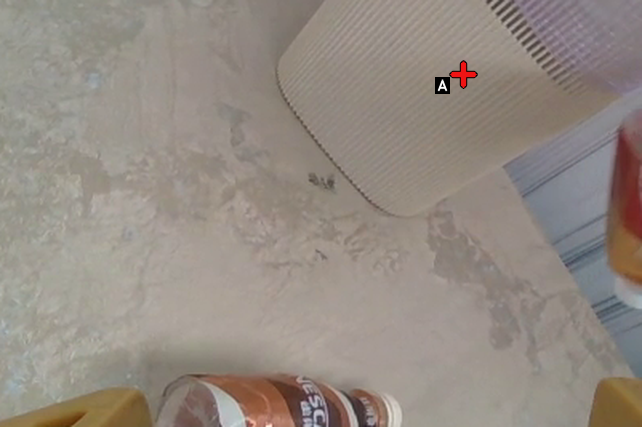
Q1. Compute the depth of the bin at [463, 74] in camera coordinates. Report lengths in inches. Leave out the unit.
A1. 17.0

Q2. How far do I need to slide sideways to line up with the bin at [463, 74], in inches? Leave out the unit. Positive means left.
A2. -2.7

